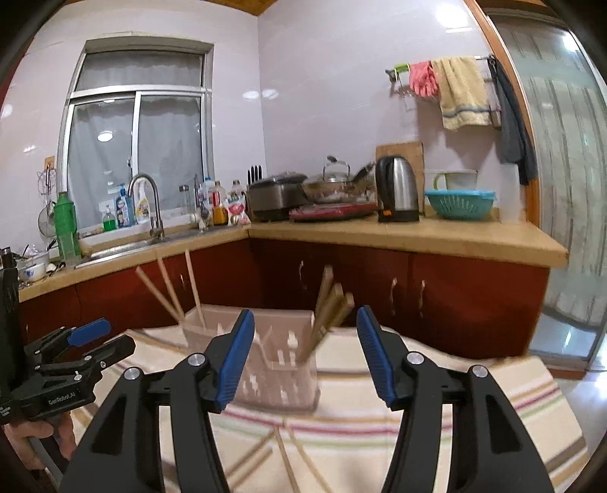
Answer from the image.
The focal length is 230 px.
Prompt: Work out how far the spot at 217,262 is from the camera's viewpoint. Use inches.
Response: The depth is 36.8 inches.

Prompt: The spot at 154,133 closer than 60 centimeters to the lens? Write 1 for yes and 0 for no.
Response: 0

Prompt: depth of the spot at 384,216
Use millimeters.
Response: Around 725 millimeters.

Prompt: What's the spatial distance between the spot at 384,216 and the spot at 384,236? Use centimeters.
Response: It comes to 17.7 centimeters.

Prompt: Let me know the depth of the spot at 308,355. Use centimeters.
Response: 24.2 centimeters or so.

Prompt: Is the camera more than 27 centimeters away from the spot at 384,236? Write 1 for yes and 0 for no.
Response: 1

